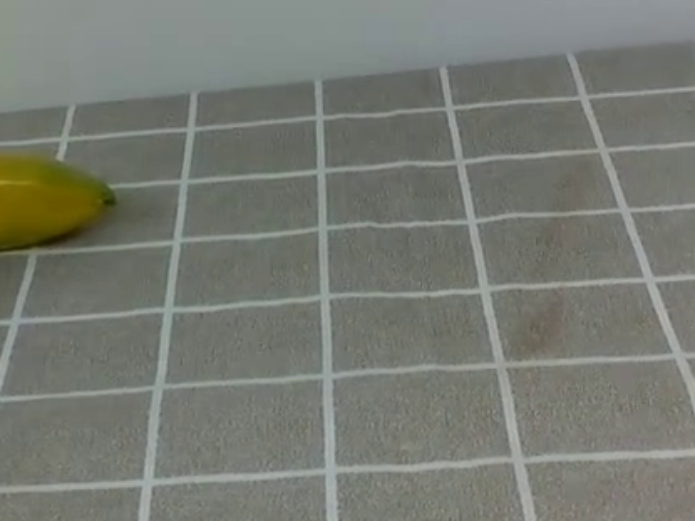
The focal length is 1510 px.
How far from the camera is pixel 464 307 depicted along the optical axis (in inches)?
16.16

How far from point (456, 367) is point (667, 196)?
0.323ft

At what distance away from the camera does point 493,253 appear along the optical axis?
0.431 meters

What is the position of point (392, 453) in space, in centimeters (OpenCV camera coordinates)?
(1.0, 4.6, 36.3)

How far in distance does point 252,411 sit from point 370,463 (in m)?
0.037

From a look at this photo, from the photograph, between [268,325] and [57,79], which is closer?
[268,325]

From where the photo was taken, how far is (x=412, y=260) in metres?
0.431

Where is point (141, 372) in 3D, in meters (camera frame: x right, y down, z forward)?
(-0.054, 0.030, 0.397)

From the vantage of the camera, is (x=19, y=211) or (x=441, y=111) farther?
(x=441, y=111)

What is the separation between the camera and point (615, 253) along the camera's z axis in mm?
425

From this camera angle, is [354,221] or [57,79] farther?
[57,79]

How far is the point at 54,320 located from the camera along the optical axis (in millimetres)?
420

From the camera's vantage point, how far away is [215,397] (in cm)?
38.5

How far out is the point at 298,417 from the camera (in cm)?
37.6

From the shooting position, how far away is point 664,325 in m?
0.396

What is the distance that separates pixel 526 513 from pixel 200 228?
6.16 inches

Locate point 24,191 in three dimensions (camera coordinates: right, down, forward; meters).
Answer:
(-0.097, -0.021, 0.448)

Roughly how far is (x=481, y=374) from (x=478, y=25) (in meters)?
0.183

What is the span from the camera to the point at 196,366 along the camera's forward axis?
0.399 m

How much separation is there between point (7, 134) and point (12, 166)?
7.4 centimetres

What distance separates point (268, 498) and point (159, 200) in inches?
5.79
